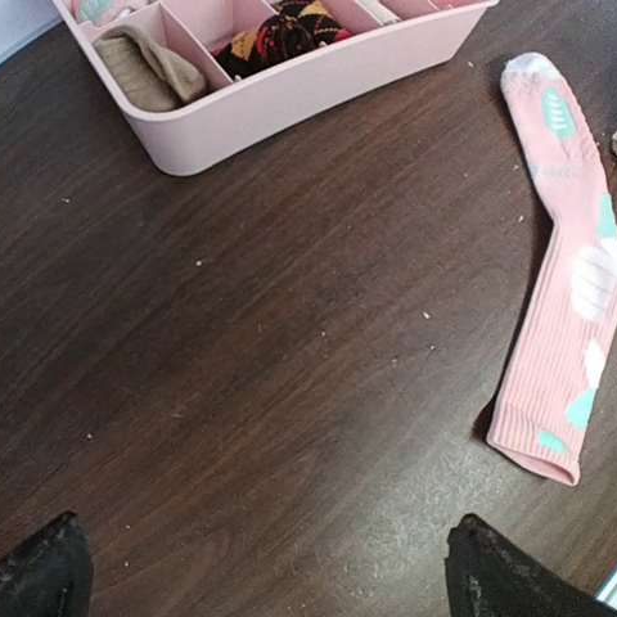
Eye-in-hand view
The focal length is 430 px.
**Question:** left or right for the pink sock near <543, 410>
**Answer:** right

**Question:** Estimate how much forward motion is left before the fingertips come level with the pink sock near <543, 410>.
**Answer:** 6in

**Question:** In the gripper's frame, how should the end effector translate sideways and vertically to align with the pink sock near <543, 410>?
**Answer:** right by 8in and down by 3in

